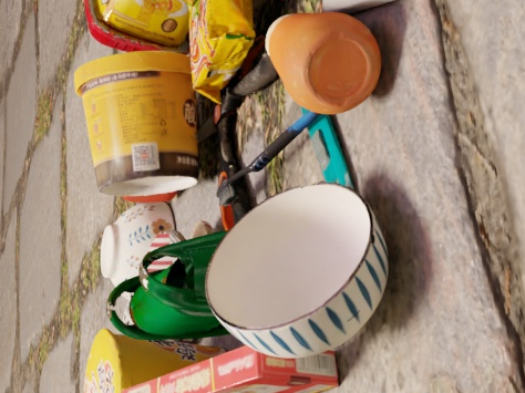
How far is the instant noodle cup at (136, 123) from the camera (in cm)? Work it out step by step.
Edge pixels: (136, 51), (136, 196)
True span across the view ≈ 13.5 cm
Apparent span = 196 - 51 = 145 px
Focal length ≈ 1020 px
Depth = focal length · true span / apparent span = 1020 · 13.5 / 145 = 95.0 cm
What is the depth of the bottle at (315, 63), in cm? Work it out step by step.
Edge pixels: (266, 52), (380, 52)
True span across the view ≈ 7.9 cm
Apparent span = 380 - 266 = 114 px
Depth = focal length · true span / apparent span = 1020 · 7.9 / 114 = 70.7 cm
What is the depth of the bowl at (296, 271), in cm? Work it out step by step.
Edge pixels: (207, 270), (388, 270)
True span across the view ≈ 11.4 cm
Apparent span = 388 - 207 = 181 px
Depth = focal length · true span / apparent span = 1020 · 11.4 / 181 = 64.2 cm
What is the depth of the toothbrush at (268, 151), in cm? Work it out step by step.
Edge pixels: (218, 199), (311, 112)
True span across the view ≈ 9.7 cm
Apparent span = √((311 - 218)² + (199 - 112)²) = 127 px
Depth = focal length · true span / apparent span = 1020 · 9.7 / 127 = 77.9 cm
